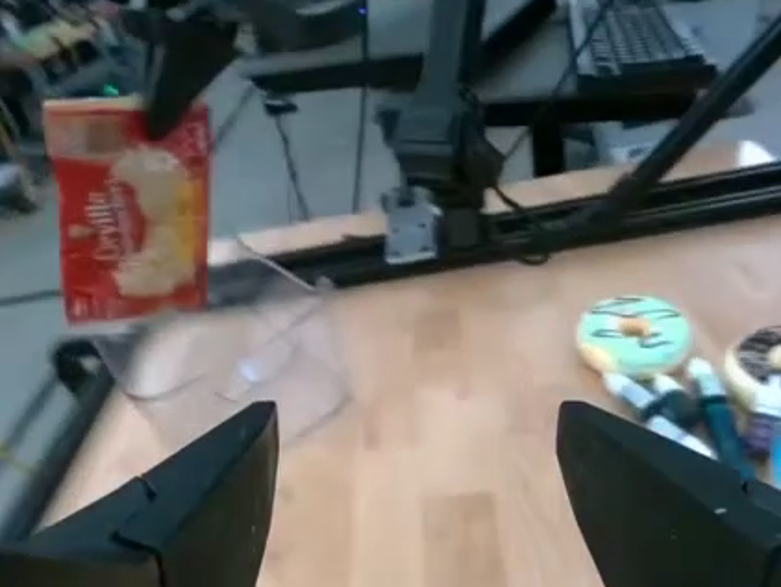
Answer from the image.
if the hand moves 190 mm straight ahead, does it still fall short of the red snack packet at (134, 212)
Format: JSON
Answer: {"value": true}
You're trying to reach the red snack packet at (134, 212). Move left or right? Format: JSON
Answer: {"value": "left"}
